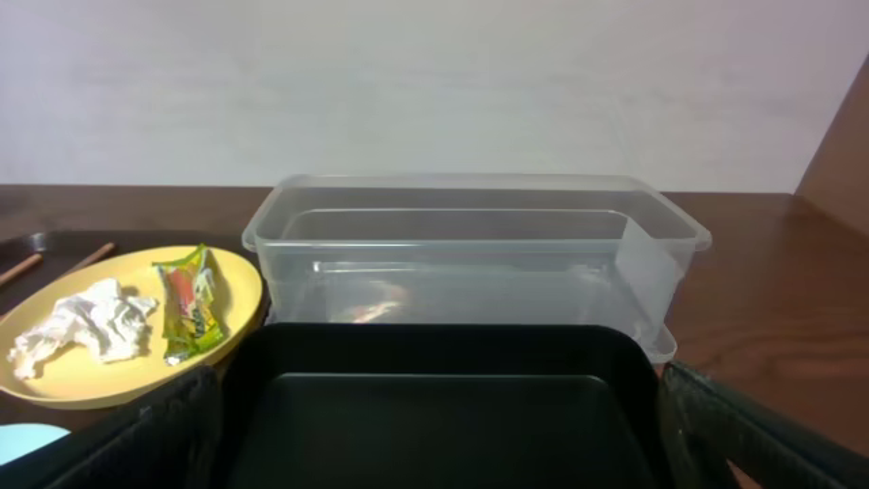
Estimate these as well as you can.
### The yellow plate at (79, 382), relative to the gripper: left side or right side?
left

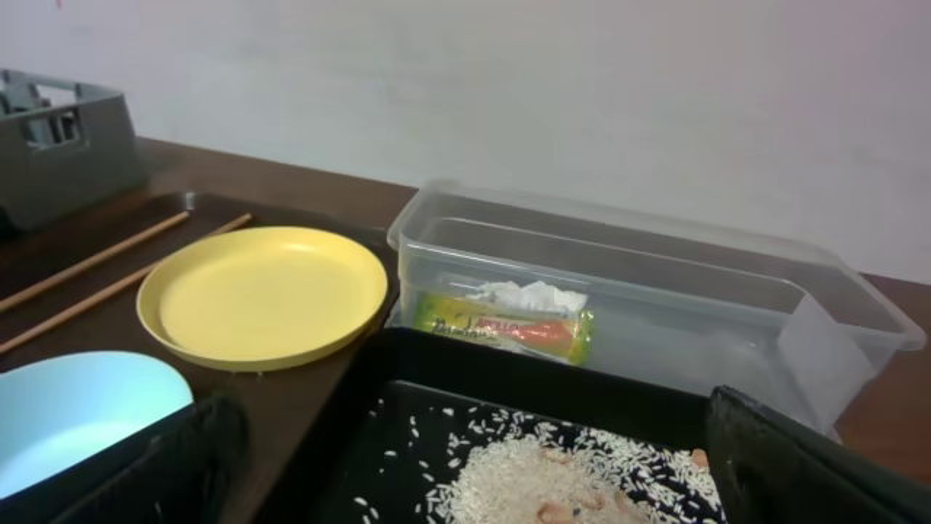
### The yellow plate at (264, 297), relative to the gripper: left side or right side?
left

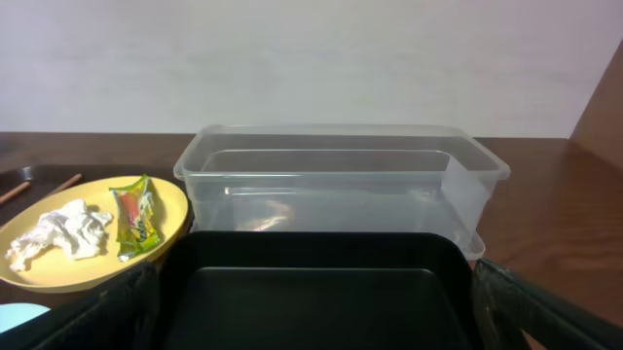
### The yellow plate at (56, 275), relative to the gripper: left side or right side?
left

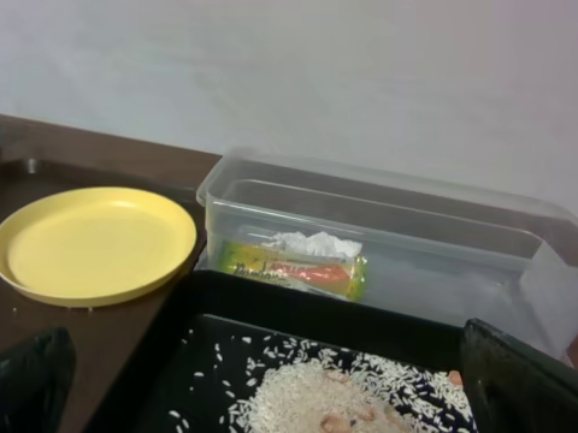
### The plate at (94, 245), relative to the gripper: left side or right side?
left

